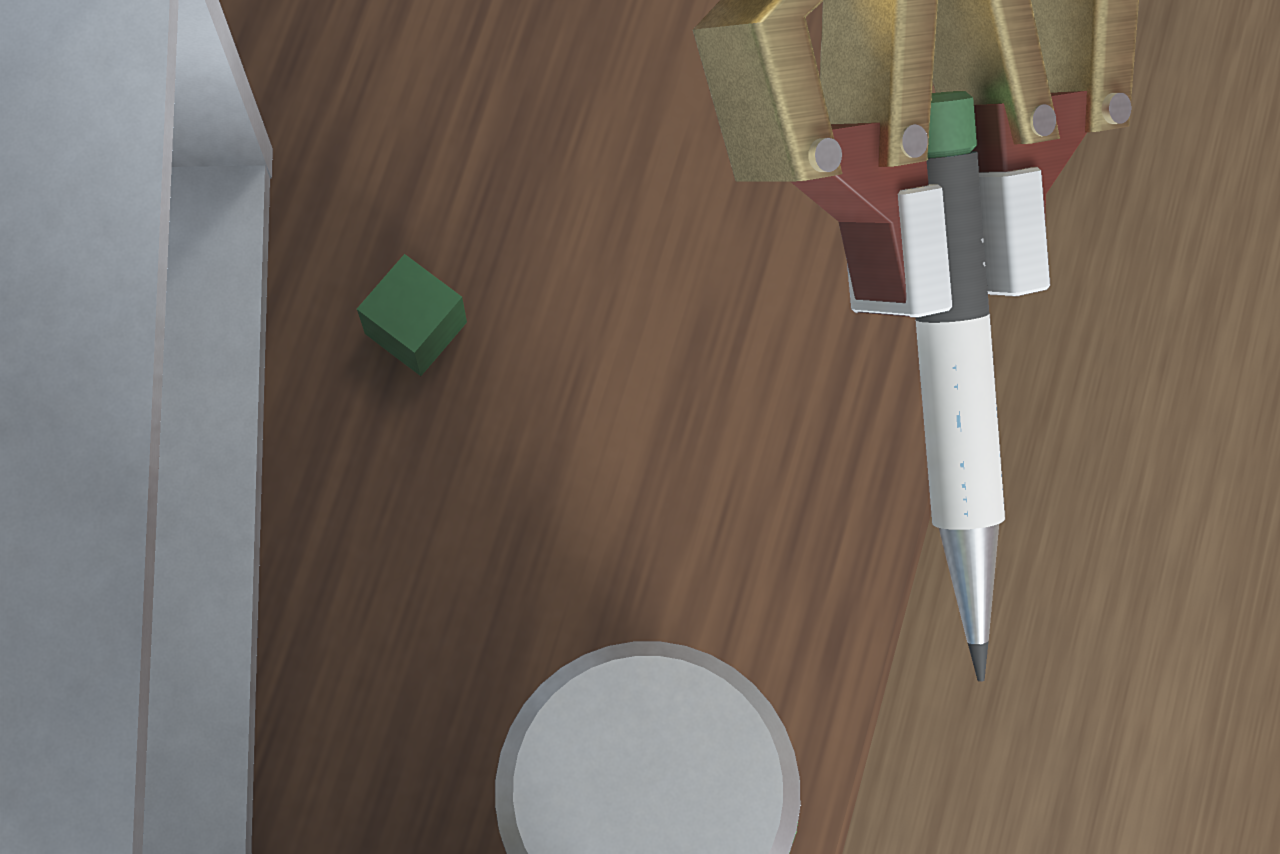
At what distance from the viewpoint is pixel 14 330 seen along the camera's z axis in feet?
1.515

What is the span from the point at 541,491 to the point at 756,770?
0.535 ft

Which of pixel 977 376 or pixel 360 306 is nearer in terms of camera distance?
pixel 977 376

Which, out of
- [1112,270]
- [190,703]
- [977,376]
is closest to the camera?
[977,376]

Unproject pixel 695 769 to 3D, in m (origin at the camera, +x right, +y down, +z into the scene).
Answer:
(0.012, 0.074, 0.460)

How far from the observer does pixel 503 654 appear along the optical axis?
0.590 metres

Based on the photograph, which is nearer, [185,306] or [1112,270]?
[185,306]

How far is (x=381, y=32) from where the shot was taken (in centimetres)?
64.5

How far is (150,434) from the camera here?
455 mm

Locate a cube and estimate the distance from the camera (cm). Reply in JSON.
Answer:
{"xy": [412, 314], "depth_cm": 59.7}

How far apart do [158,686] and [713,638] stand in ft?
0.496

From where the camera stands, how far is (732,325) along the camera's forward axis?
61.9 centimetres

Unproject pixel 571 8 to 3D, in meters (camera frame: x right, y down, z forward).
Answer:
(-0.021, -0.127, 0.648)

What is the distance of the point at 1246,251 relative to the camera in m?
1.476

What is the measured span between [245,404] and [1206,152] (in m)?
1.047

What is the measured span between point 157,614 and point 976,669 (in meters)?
0.318

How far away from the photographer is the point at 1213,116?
1505 mm

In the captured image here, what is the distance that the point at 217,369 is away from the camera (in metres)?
0.603
